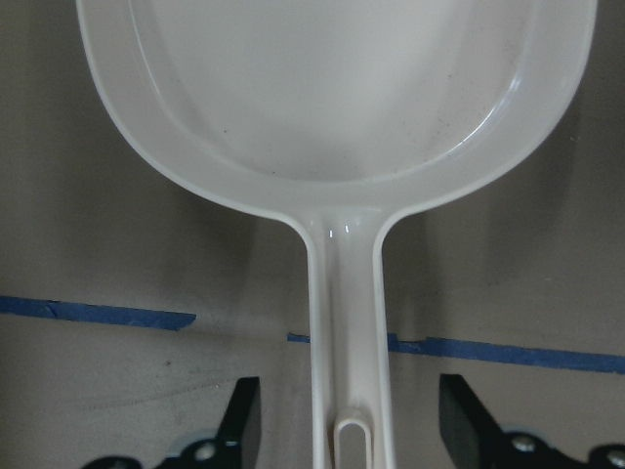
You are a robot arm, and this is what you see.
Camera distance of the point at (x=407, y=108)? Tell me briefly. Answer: That's 23.6cm.
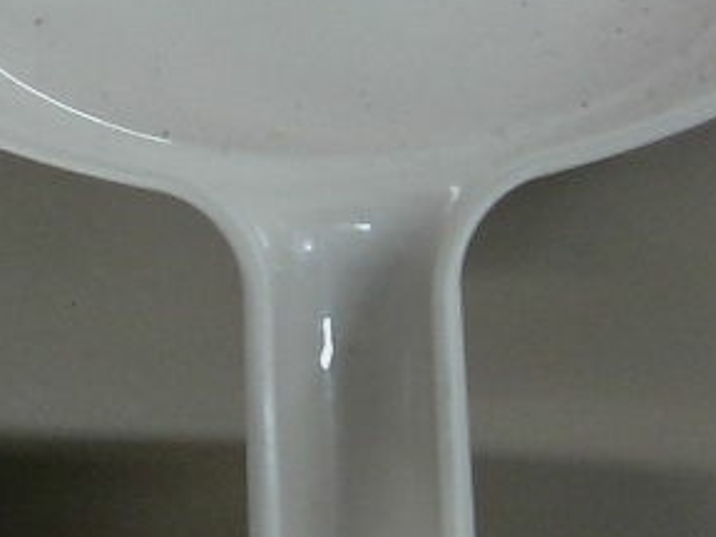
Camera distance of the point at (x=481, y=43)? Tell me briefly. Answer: That's 21.8cm.
